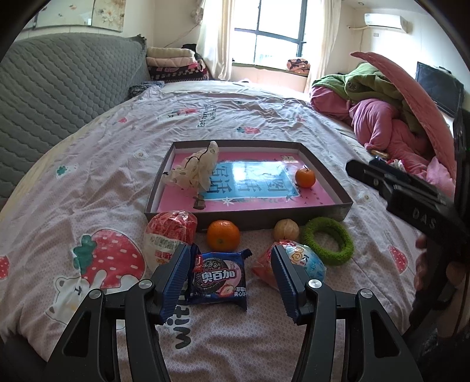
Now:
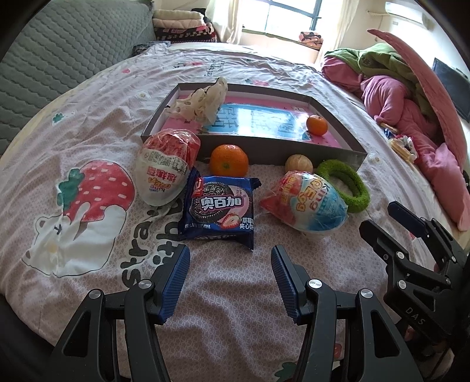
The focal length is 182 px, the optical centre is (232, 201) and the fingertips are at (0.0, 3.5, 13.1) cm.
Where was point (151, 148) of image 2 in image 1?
[156, 233]
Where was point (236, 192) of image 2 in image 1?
[230, 265]
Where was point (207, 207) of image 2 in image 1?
[207, 280]
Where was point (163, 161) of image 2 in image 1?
[167, 245]
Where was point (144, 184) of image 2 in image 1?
[153, 263]
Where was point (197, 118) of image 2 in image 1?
[192, 186]
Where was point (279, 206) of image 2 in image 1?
[266, 274]
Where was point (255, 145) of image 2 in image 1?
[246, 216]
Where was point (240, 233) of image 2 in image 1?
[235, 299]
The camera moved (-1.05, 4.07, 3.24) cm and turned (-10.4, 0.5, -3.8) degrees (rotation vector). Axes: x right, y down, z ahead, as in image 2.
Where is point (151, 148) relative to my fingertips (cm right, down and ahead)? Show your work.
Same point in image 1: (156, 233)
Lens distortion: too large to triangulate
Depth by eye ≈ 13.9 cm
Right of the camera ≈ -6.8 cm
Down from the camera ≈ -4.5 cm
From the fingertips = (right, down, depth) − fingertips = (-6.8, -4.5, 13.9) − (0.0, 3.5, 13.1) = (-6.8, -8.0, 0.8) cm
Would the fingertips close on that exact spot? no
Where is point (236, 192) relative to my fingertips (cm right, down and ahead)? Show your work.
Same point in image 1: (230, 265)
Lens distortion: too large to triangulate
Depth by eye ≈ 15.7 cm
Right of the camera = (x − centre x) × depth / focal length = (236 − 232) × 15.7 / 182 = 0.3 cm
Down from the camera = (y − centre y) × depth / focal length = (192 − 201) × 15.7 / 182 = -0.8 cm
From the fingertips = (right, down, depth) − fingertips = (0.3, -0.8, 15.7) − (0.0, 3.5, 13.1) = (0.3, -4.3, 2.6) cm
Would the fingertips close on that exact spot? no
